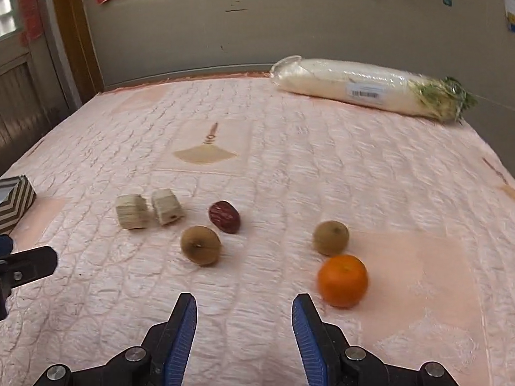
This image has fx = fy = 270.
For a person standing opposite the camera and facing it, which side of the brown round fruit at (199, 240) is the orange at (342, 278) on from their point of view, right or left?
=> left
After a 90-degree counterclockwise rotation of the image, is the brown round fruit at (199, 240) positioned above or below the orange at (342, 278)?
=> below
